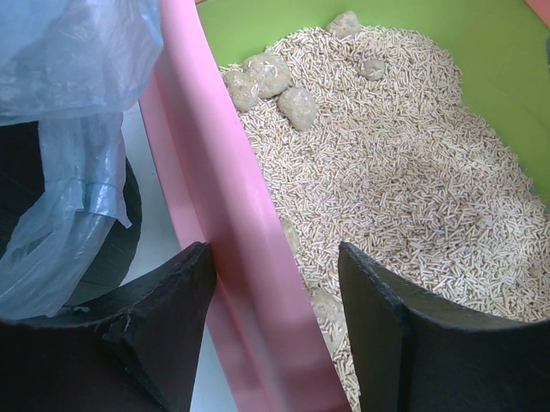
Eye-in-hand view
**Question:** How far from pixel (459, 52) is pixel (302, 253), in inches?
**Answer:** Approximately 8.4 inches

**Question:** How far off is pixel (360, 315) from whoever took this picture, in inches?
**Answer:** Approximately 4.2 inches

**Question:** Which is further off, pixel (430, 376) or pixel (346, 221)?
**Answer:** Pixel (346, 221)

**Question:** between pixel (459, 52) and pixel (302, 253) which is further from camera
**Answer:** Pixel (459, 52)

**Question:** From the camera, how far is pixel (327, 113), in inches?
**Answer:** Approximately 10.3 inches

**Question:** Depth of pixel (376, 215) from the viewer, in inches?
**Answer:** Approximately 9.4 inches

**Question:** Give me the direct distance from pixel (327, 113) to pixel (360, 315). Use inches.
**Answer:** Approximately 7.5 inches

